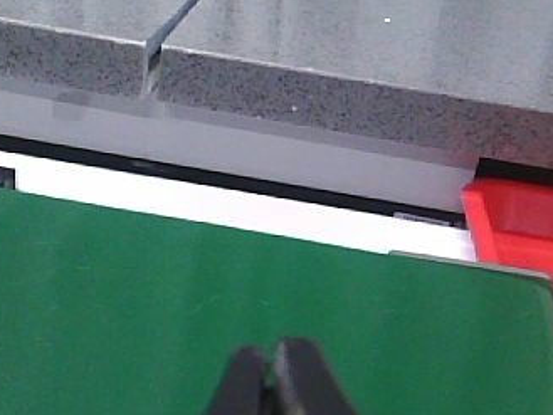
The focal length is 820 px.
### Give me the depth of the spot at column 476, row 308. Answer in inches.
13.4 in

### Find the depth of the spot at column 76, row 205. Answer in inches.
14.6 in

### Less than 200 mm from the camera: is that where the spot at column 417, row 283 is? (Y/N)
N

